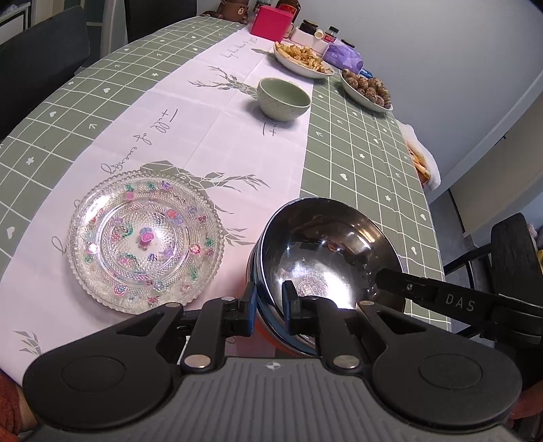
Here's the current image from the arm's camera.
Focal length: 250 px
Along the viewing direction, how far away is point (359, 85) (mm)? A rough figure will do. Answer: I'd estimate 599mm.
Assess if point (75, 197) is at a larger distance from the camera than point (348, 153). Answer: No.
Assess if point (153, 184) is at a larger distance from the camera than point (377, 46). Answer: No.
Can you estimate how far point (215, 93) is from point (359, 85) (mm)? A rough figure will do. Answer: My estimate is 428mm.
